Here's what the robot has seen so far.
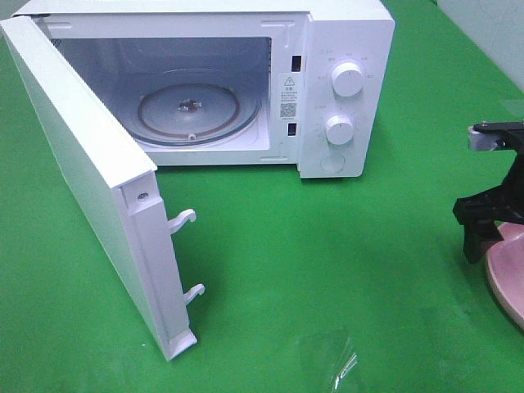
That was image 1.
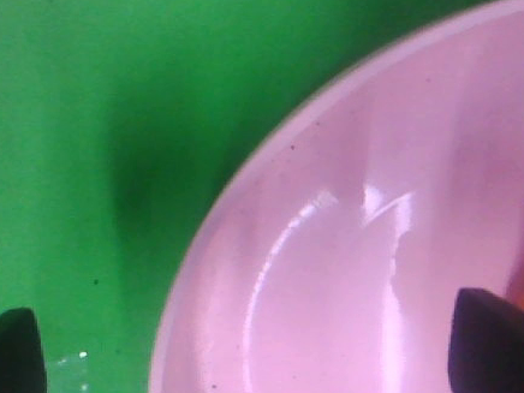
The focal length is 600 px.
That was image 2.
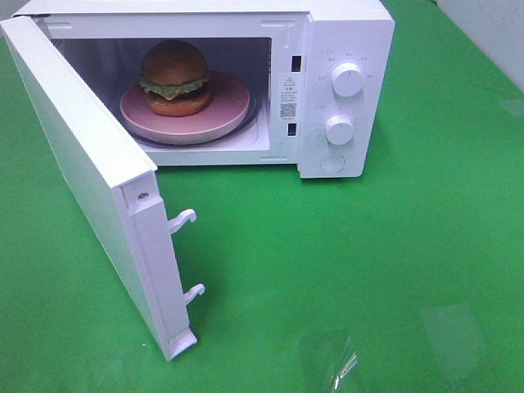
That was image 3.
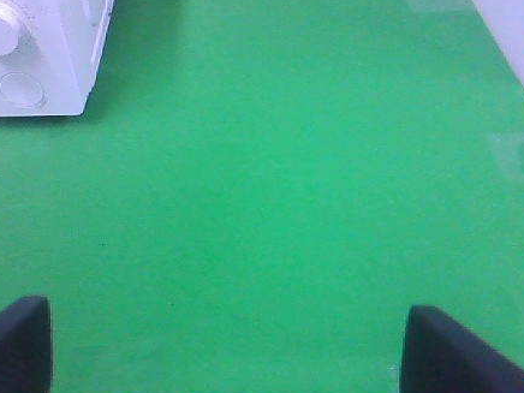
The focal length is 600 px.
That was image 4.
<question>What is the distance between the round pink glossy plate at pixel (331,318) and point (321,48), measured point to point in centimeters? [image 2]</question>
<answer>7 centimeters</answer>
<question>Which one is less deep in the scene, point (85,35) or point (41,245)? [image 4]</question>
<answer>Point (41,245)</answer>
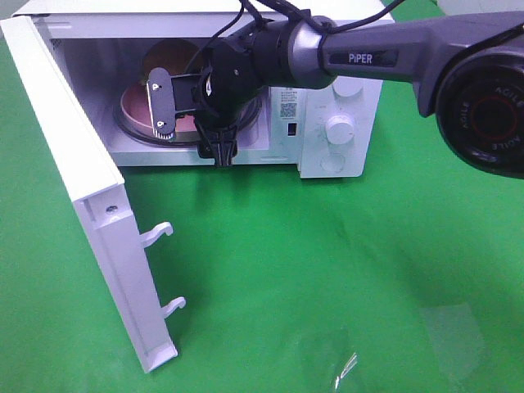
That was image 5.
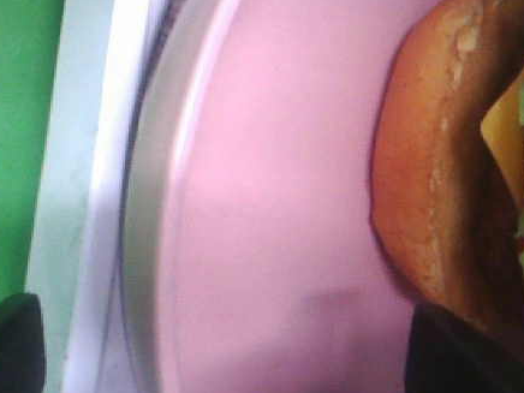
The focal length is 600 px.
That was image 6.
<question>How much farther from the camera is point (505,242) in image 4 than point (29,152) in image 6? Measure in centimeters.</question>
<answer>28 centimeters</answer>
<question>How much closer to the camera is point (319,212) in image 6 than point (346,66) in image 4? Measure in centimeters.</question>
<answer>43 centimeters</answer>
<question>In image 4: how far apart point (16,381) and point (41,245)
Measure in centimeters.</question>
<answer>35 centimeters</answer>
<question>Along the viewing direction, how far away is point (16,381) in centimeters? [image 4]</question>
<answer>10 centimeters</answer>
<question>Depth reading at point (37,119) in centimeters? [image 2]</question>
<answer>13 centimeters</answer>
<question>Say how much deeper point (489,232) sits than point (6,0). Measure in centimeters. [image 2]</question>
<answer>3 centimeters</answer>
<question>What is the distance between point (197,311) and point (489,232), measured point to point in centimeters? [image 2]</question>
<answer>7 centimeters</answer>
